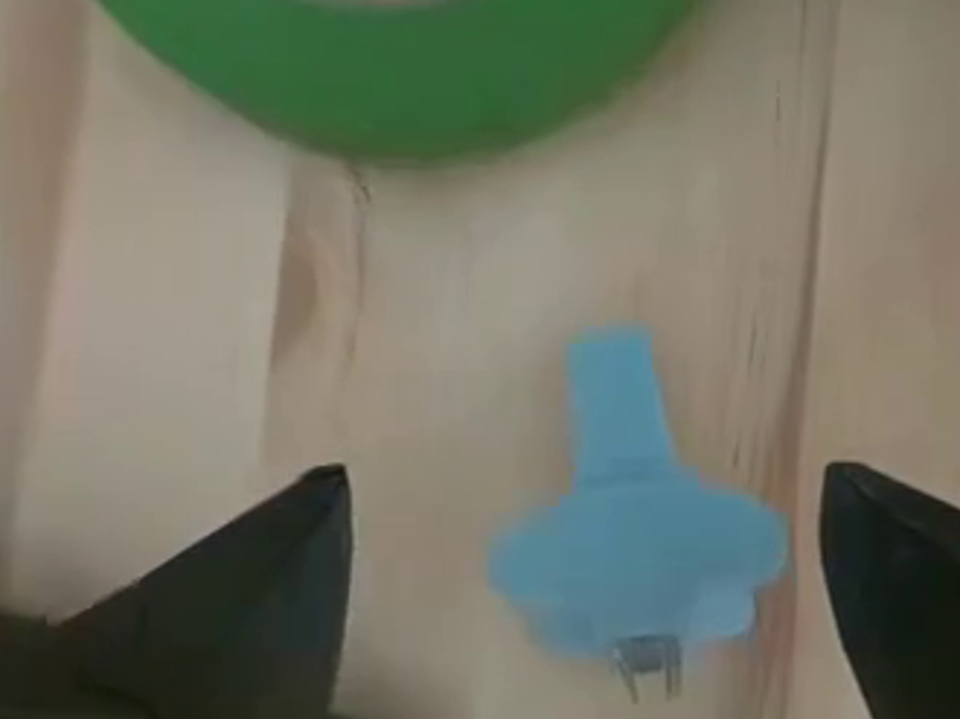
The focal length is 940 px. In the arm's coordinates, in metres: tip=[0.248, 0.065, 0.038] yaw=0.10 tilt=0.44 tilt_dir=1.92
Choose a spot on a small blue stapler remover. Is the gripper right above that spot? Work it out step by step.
Small blue stapler remover: at (632, 539)
Spot straight below the gripper: (596, 496)
Gap right in the image ≈ 0.004 m
Gap up in the image ≈ -0.005 m
Image right, in the arm's axes = (cos(yaw), sin(yaw)) = (cos(0.10), sin(0.10)) = (0.995, 0.100)
Image up, in the arm's axes = (-sin(yaw), cos(yaw)) = (-0.100, 0.995)
Move = gap right × image right + gap up × image up = 0.004 × (0.995, 0.100) + (-0.005) × (-0.100, 0.995) = (0.004, -0.005) m
New position = tip + move = (0.248, 0.065) + (0.004, -0.005) = (0.252, 0.060) m
Distance to move = √(0.004² + (-0.005)²) = 0.006 m
Lined up (within 0.02 m)? 0.006 < 0.02, so yes
